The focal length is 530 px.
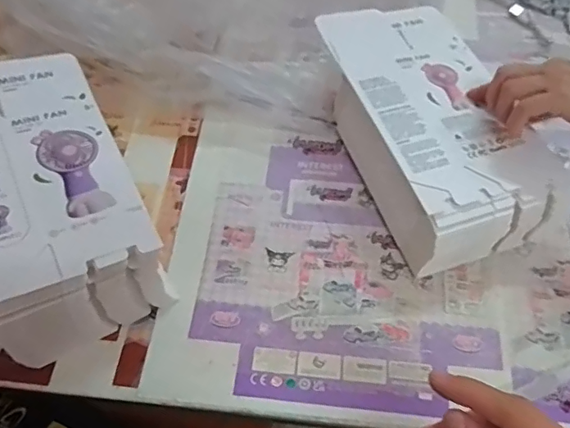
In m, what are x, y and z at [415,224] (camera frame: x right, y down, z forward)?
(0.114, 0.012, 0.472)

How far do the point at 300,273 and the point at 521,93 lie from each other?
0.781 feet

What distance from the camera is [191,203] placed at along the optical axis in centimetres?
53.1

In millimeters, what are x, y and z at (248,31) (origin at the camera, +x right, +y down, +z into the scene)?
(-42, -197, 624)

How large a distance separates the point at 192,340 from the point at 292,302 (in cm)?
9.4

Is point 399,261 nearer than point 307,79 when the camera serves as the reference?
Yes

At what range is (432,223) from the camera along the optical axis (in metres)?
0.441

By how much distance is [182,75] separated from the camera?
0.579m

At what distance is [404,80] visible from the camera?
0.530 metres

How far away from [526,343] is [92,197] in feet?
1.253

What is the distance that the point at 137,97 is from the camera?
59.4cm

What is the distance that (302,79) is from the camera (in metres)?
0.600

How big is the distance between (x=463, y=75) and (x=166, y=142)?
306mm

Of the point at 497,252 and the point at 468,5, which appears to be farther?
the point at 468,5

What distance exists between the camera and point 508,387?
1.381ft

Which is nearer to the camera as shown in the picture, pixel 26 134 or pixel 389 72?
pixel 26 134

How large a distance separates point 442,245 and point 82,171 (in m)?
0.308

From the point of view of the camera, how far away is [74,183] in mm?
439

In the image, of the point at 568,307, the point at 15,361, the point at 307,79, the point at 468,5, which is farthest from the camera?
the point at 468,5

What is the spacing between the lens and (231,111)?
23.35 inches

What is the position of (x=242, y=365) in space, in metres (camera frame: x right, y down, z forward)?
(-0.035, 0.128, 0.428)

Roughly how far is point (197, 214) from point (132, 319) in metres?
0.126

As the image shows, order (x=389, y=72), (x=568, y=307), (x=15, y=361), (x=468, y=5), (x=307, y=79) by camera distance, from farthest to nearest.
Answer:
(x=468, y=5) → (x=307, y=79) → (x=389, y=72) → (x=568, y=307) → (x=15, y=361)
